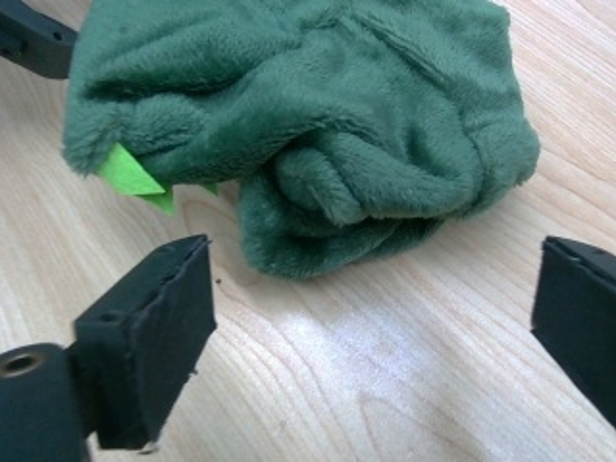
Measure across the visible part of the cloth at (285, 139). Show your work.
True size ≈ 14.1 cm
Edges: (62, 139), (538, 139)
Size in the image = 538 - 62 = 476 px
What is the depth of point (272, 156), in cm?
11.3
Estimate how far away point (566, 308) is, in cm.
8.6
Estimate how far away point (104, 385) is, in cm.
6.3
